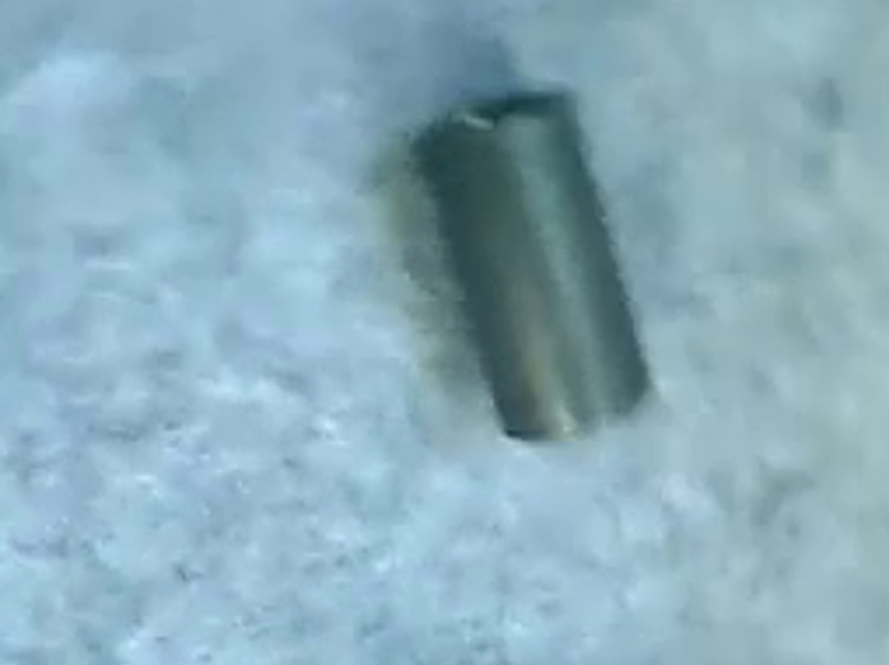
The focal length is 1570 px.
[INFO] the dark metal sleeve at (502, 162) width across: 1.7 cm
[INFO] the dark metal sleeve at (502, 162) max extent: 3.6 cm
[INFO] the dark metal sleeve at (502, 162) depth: 15.9 cm
